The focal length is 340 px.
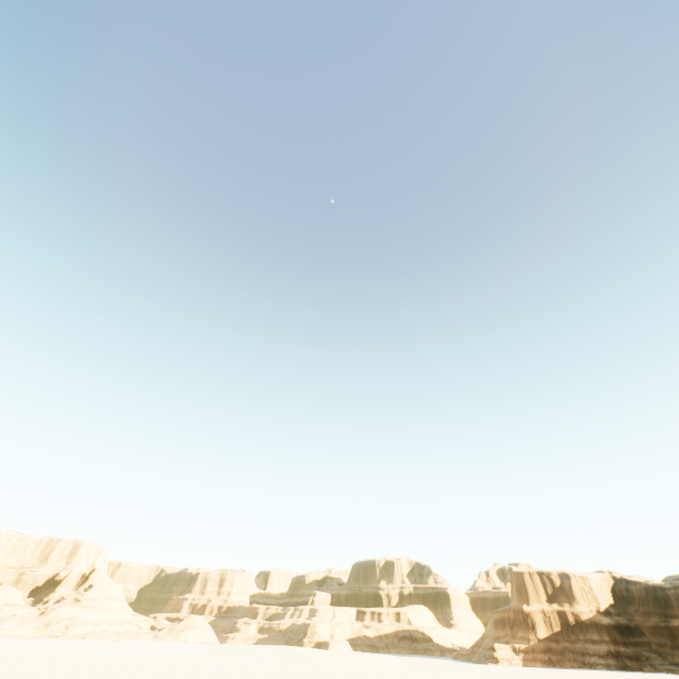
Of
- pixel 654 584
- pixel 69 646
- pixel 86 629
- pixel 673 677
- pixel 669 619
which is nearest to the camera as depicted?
pixel 673 677

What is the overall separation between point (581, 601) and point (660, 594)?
14015 mm

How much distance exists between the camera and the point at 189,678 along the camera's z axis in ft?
105

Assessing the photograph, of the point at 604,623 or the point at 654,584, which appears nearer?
the point at 604,623

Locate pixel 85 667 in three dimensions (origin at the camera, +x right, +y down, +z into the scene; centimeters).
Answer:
(-2636, 3406, 3522)

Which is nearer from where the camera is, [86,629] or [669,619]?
[669,619]

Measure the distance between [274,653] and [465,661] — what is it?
36004 millimetres

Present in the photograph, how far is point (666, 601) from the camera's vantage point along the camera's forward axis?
62281mm

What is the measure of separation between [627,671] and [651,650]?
7.20 metres

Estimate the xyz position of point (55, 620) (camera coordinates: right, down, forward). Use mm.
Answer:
(-59926, 59254, 71688)

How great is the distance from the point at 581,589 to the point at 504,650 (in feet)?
63.6

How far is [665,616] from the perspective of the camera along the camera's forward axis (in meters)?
61.3

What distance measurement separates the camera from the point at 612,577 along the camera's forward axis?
69375mm

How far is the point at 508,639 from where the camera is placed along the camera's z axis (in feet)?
210

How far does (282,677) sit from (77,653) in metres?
35.4

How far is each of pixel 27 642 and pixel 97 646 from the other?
1043 cm

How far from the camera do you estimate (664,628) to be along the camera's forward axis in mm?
60094

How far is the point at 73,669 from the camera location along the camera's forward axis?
33.5 metres

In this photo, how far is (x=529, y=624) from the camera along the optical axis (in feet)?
210

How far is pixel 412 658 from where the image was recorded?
65562 millimetres

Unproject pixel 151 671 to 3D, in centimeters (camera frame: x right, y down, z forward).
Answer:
(-1966, 3461, 3544)

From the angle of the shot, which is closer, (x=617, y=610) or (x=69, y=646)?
(x=69, y=646)

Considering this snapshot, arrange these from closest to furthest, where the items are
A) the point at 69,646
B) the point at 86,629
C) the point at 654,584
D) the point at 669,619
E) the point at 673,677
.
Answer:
the point at 673,677 < the point at 69,646 < the point at 669,619 < the point at 654,584 < the point at 86,629
